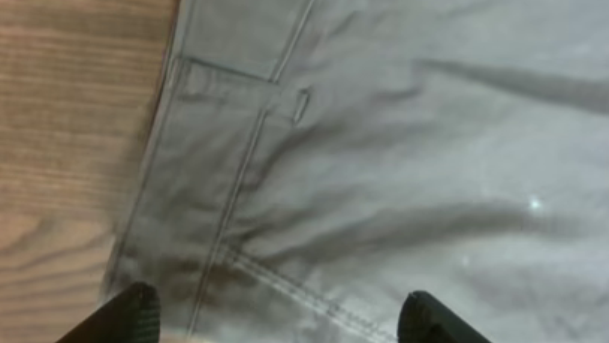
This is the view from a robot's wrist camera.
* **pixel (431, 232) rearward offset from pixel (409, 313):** 5.1 inches
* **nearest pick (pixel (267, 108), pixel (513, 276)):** pixel (267, 108)
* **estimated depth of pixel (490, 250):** 9.1 inches
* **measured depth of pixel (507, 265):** 9.3 inches
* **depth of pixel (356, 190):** 8.3 inches
